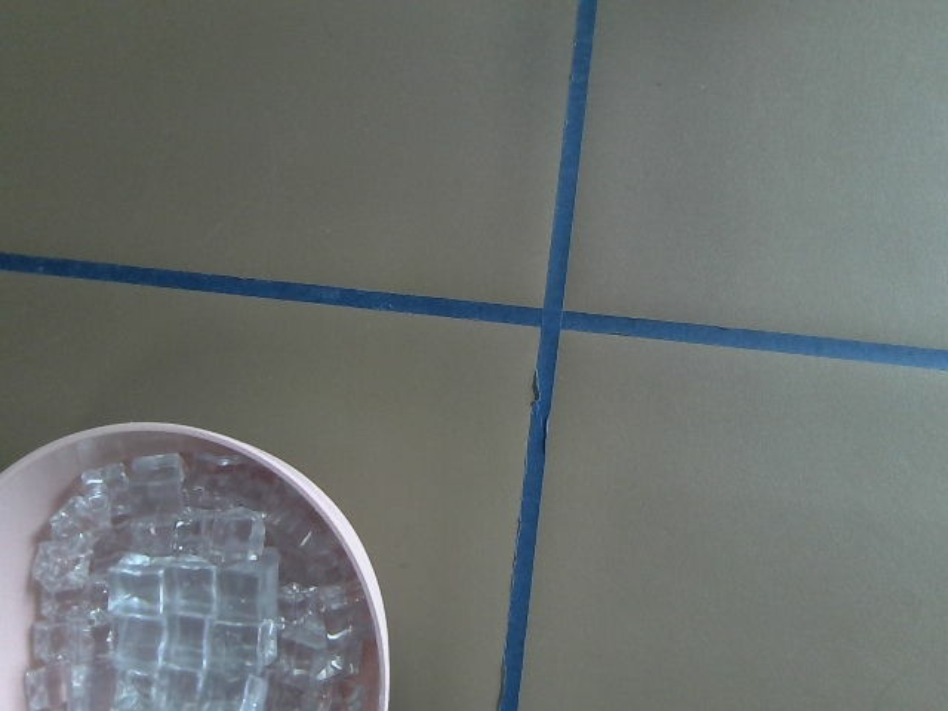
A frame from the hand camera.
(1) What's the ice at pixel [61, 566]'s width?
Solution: Close to 2.8 centimeters.
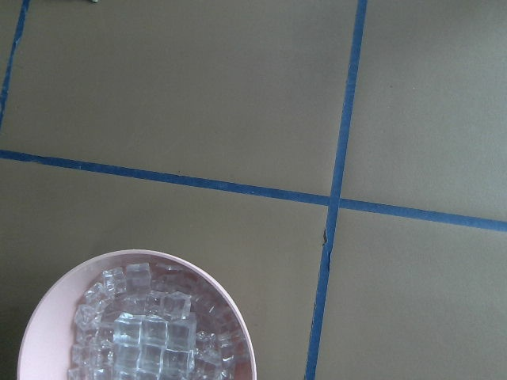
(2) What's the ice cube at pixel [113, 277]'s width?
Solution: Close to 2.1 centimeters.
